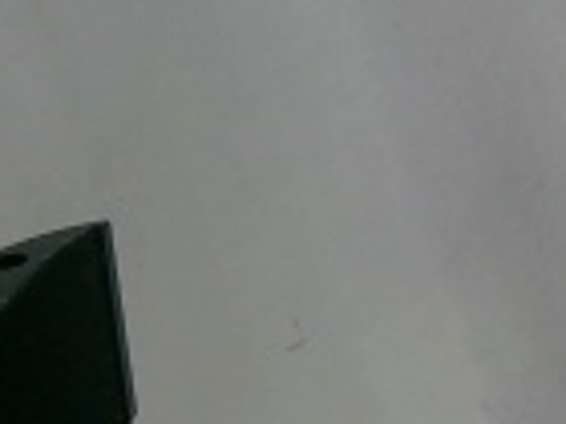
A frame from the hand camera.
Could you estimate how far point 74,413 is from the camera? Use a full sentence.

Measured from the camera, point 74,413 is 9.3 centimeters away.

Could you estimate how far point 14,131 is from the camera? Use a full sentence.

Measured from the camera, point 14,131 is 25.0 centimeters away.

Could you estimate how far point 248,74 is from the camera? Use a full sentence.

Measured from the camera, point 248,74 is 23.6 centimeters away.

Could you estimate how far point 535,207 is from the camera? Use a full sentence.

Measured from the camera, point 535,207 is 22.2 centimeters away.

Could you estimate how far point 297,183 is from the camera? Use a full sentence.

Measured from the camera, point 297,183 is 23.5 centimeters away.

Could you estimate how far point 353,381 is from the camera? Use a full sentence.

Measured from the camera, point 353,381 is 23.5 centimeters away.

